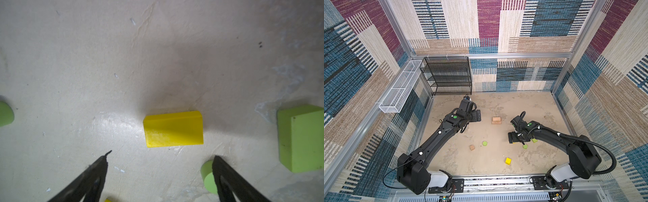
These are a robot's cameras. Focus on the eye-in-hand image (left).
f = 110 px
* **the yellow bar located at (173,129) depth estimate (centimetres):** 12
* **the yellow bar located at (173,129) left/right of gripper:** right
